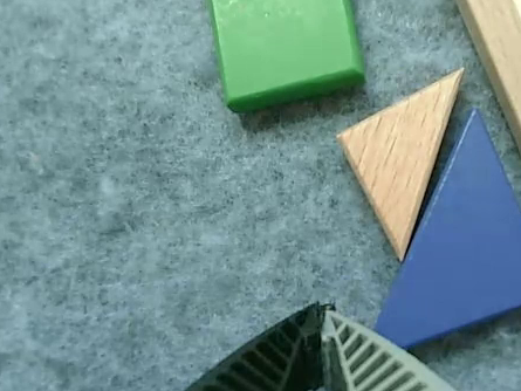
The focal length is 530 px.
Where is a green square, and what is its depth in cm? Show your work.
Pixel: (283, 31)
Edges: (216, 42), (354, 17)
Span in pixels = sqrt((354 - 216)^2 + (42 - 17)^2) = 140 px
Real span ≈ 3.4 cm
Distance = focal length * real span / span in pixels = 530 * 3.4 / 140 = 12.9 cm
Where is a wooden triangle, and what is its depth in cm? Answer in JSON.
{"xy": [402, 166], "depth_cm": 12.4}
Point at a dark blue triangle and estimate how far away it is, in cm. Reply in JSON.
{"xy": [468, 249], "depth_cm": 12.0}
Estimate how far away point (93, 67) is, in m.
0.143
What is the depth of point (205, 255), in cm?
13.7
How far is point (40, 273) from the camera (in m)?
0.141
